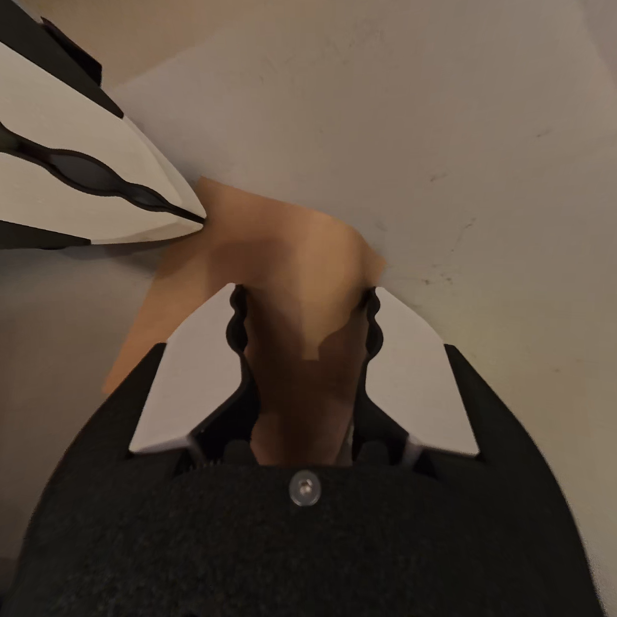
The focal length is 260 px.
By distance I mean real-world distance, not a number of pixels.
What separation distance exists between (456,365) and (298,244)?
105 mm

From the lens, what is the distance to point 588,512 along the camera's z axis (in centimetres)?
12.5

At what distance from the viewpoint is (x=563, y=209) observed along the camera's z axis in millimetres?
131

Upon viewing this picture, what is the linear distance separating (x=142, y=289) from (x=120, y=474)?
141 millimetres

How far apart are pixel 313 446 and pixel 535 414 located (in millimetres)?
115

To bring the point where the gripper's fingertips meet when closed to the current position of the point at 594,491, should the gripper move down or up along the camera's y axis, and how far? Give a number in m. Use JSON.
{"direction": "down", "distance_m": 0.099}

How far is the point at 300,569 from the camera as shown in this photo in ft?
0.13

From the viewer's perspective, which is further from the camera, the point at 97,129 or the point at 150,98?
the point at 150,98

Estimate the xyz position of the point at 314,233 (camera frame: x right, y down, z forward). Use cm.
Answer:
(0.3, -4.3, 15.0)

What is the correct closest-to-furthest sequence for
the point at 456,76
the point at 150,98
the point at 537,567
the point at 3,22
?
the point at 537,567 → the point at 3,22 → the point at 456,76 → the point at 150,98

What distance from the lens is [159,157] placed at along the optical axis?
128 mm

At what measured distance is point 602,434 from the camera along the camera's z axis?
0.410 ft

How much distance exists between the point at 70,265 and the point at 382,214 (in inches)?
8.19

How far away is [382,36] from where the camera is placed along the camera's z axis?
148 mm

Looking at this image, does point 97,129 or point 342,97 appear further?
point 342,97

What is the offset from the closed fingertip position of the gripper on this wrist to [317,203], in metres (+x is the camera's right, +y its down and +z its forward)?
(0.006, -0.051, 0.009)

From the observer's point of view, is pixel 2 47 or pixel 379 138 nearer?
pixel 2 47

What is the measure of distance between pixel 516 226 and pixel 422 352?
0.336 feet

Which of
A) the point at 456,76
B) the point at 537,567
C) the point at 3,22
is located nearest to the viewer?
the point at 537,567

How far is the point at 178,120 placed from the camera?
167mm

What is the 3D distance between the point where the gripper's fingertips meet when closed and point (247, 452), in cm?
9.6

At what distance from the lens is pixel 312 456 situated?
0.485 ft

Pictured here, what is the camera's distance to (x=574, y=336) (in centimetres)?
12.8

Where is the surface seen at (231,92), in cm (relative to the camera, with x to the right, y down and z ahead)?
(-4.8, -13.5, 16.2)

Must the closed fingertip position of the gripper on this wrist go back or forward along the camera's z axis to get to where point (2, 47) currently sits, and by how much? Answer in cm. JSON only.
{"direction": "back", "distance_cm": 5.3}

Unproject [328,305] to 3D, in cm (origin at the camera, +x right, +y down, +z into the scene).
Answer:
(1.1, -0.2, 14.8)

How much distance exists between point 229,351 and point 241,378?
0.042 ft
